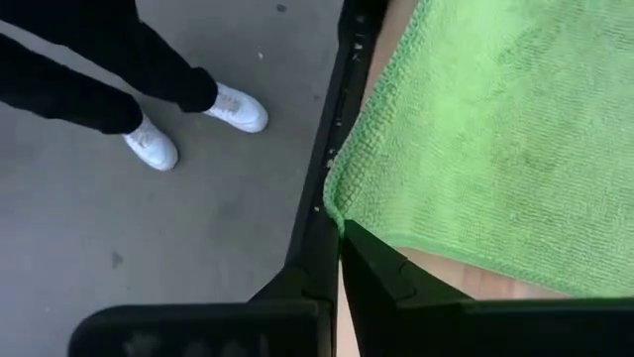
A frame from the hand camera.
### The spot at pixel (170, 195) nearer to the lens than the spot at pixel (535, 137)?
No.

### Please tell me whether the spot at pixel (229, 45) or the spot at pixel (621, 167) is farther from the camera.
spot at pixel (229, 45)

### Taking the spot at pixel (512, 124) as the reference, how far behind it is the spot at pixel (181, 231) in depth? [inches] Leave out the unit.
26.6

